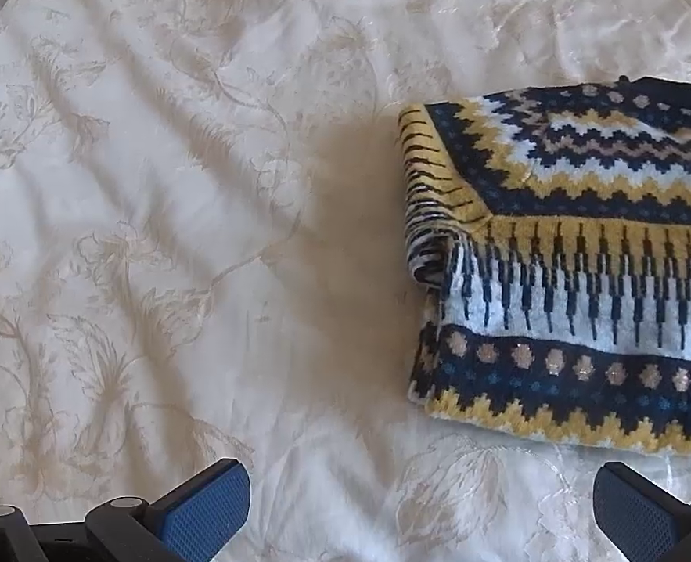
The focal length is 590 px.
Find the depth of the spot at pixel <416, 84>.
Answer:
0.442 meters
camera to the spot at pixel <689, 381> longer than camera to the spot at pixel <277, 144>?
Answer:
no
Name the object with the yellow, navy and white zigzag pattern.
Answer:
It is a folded knitted sweater.
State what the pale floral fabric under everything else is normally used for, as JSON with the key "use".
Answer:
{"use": "covering a surface such as a bed"}
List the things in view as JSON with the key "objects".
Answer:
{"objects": ["patterned knitted sweater", "cream floral fabric cover", "gripper fingers with blue pads"]}
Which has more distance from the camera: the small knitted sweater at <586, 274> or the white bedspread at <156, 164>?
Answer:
the white bedspread
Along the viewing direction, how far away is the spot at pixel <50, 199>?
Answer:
0.419 meters
